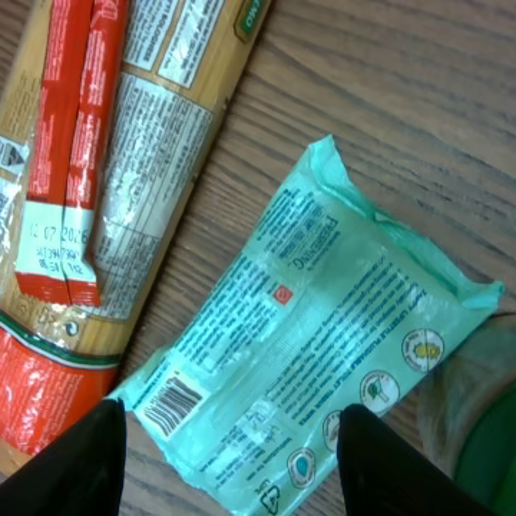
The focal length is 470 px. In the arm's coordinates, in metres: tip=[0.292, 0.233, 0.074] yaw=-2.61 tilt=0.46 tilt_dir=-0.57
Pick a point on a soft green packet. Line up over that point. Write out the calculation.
Soft green packet: at (343, 307)
Going straight down, the gripper lands at: (274, 360)
Error right in the image ≈ 0.021 m
Error up in the image ≈ 0.019 m
Image right, in the arm's axes = (cos(yaw), sin(yaw)) = (cos(-2.61), sin(-2.61)) = (-0.862, -0.507)
Image up, in the arm's axes = (-sin(yaw), cos(yaw)) = (0.507, -0.862)
Move = error right × image right + error up × image up = 0.021 × (-0.862, -0.507) + 0.019 × (0.507, -0.862) = (-0.008, -0.027) m
Target = tip + move = (0.292, 0.233) + (-0.008, -0.027) = (0.284, 0.206) m
Distance to move = √((-0.008)² + (-0.027)²) = 0.028 m
Lined up already (within 0.02 m)? 0.028 ≥ 0.02, so no
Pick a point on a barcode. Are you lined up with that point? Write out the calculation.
Barcode: at (171, 406)
Going straight down, the gripper lands at: (274, 360)
Error right in the image ≈ -0.037 m
Error up in the image ≈ -0.020 m
Image right, in the arm's axes = (cos(yaw), sin(yaw)) = (cos(-2.61), sin(-2.61)) = (-0.862, -0.507)
Image up, in the arm's axes = (-sin(yaw), cos(yaw)) = (0.507, -0.862)
Move = error right × image right + error up × image up = -0.037 × (-0.862, -0.507) + (-0.020) × (0.507, -0.862) = (0.022, 0.036) m
Target = tip + move = (0.292, 0.233) + (0.022, 0.036) = (0.314, 0.269) m
Distance to move = √(0.022² + 0.036²) = 0.042 m
Lined up (within 0.02 m)? 0.042 ≥ 0.02, so no
